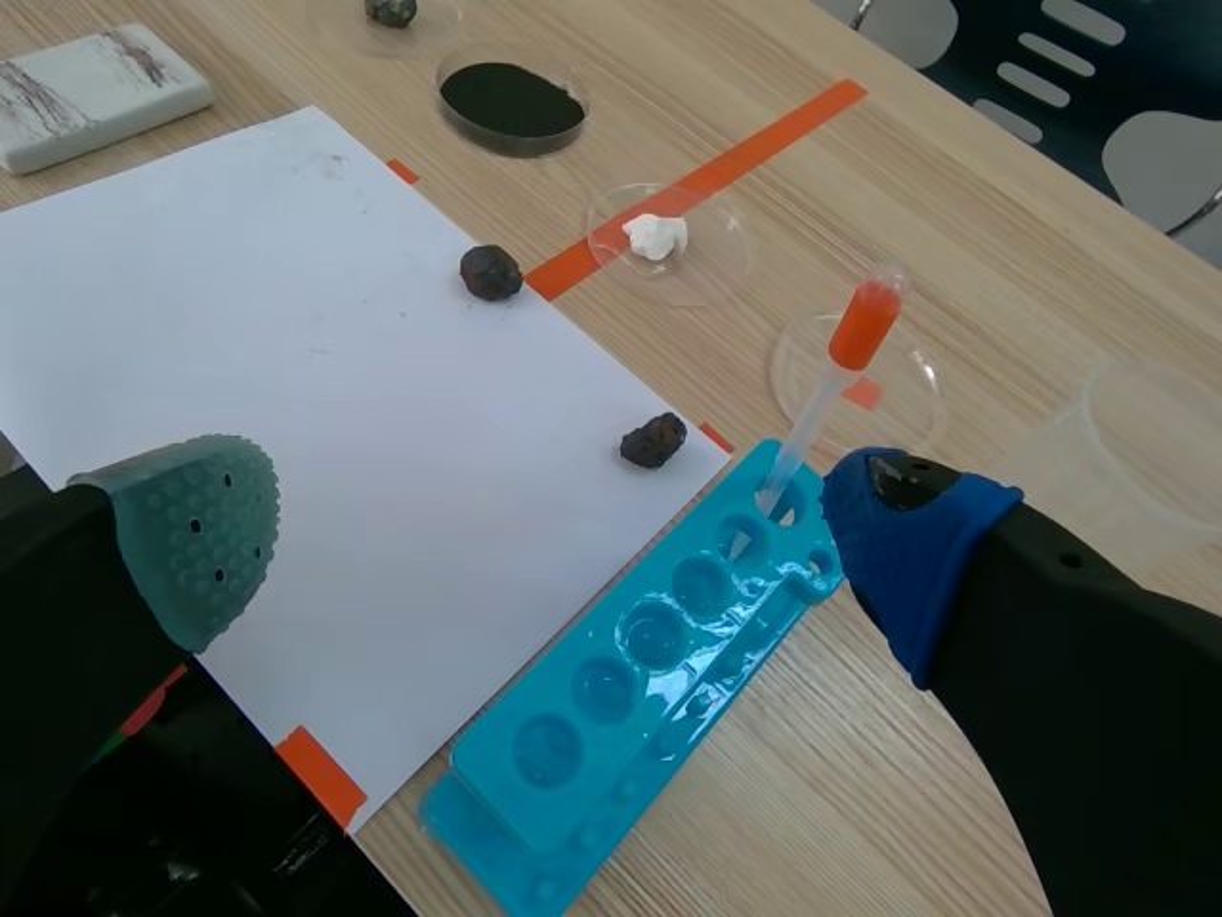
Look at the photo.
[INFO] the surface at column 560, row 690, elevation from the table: 6.6 centimeters.
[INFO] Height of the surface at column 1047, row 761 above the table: 21.2 centimeters.
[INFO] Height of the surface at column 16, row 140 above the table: 1.7 centimeters.
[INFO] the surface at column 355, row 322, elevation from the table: 0.0 centimeters.
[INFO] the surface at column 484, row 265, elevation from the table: 1.9 centimeters.
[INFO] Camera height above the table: 28.5 centimeters.
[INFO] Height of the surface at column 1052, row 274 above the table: 0.0 centimeters.
